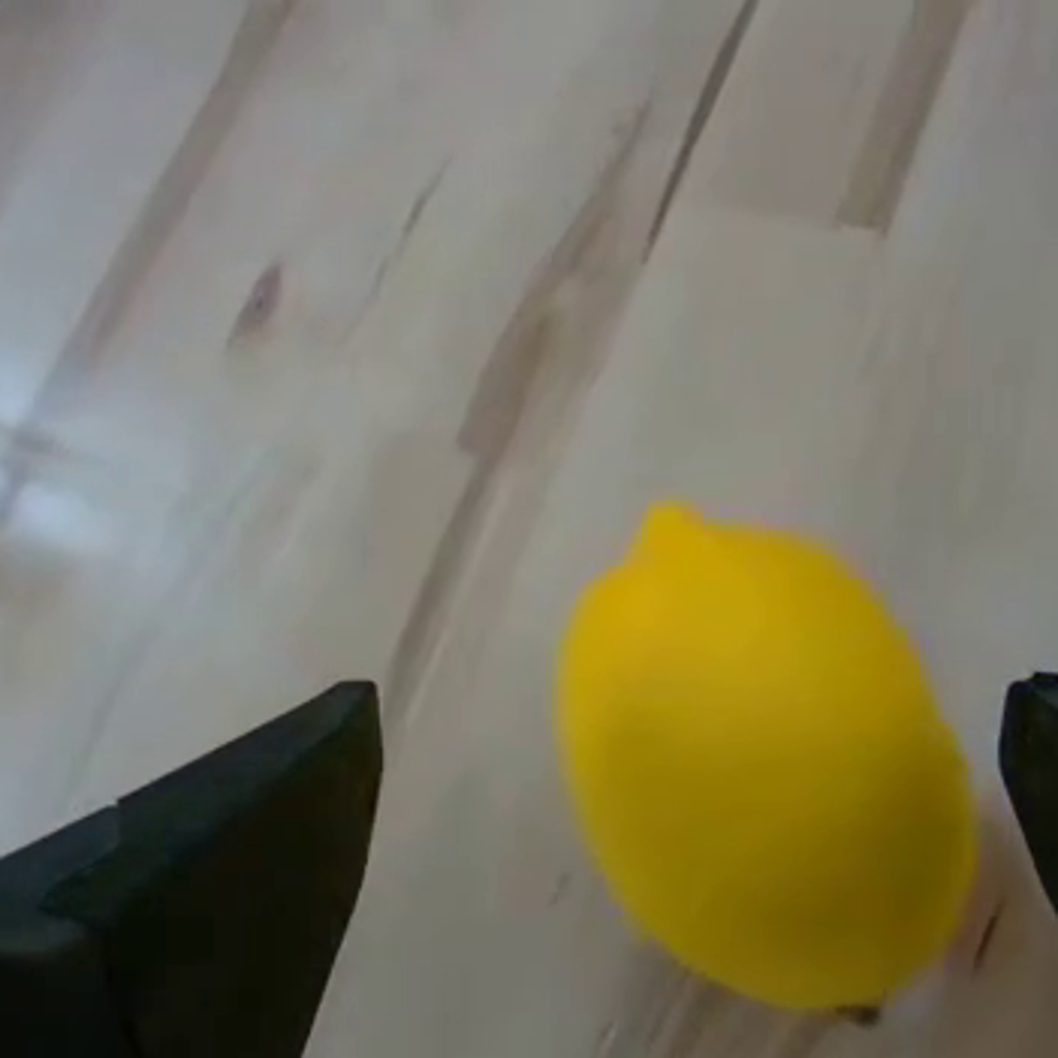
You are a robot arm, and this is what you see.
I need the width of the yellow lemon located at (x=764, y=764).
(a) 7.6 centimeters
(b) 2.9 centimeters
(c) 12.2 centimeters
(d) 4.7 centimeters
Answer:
d
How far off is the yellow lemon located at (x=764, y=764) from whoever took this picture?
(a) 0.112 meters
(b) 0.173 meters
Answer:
a
